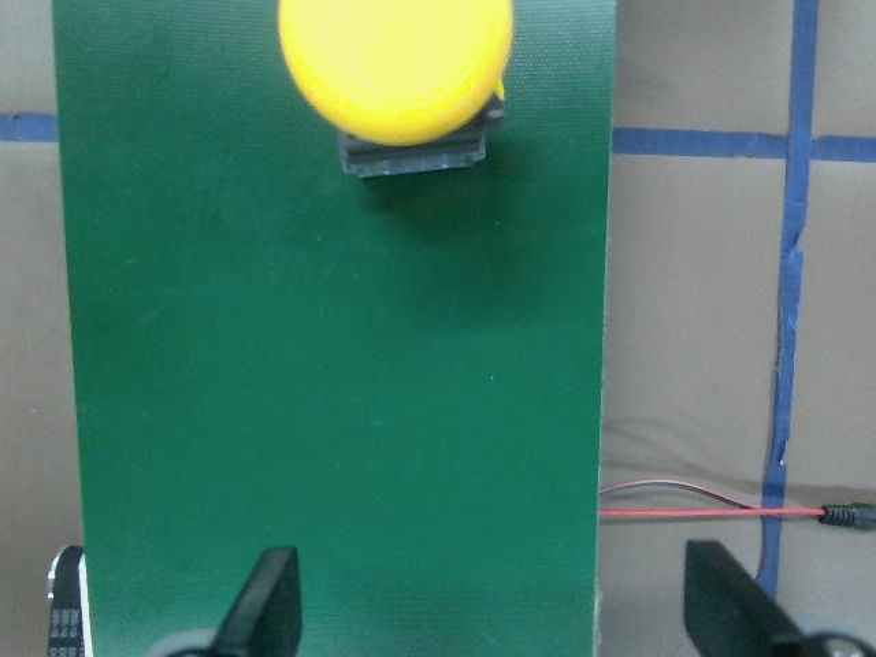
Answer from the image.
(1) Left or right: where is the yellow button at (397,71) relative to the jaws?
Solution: Left, as far as I can tell.
